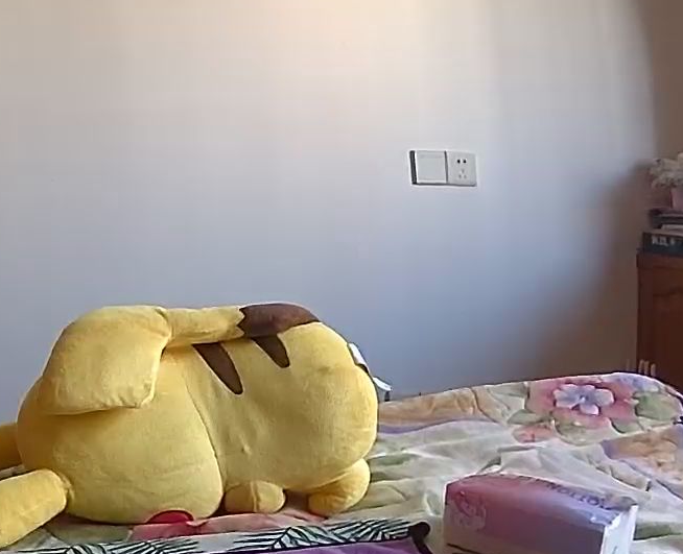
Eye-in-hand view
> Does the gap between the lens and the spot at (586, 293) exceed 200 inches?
no
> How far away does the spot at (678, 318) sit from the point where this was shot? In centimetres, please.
It's 186.1 centimetres away.
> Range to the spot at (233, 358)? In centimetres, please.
I'd estimate 79.7 centimetres.
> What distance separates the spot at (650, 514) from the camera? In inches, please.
29.5 inches or so.
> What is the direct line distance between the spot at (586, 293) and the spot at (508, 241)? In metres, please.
Somewhere around 0.265 metres.
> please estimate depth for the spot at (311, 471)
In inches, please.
It's 30.8 inches away.
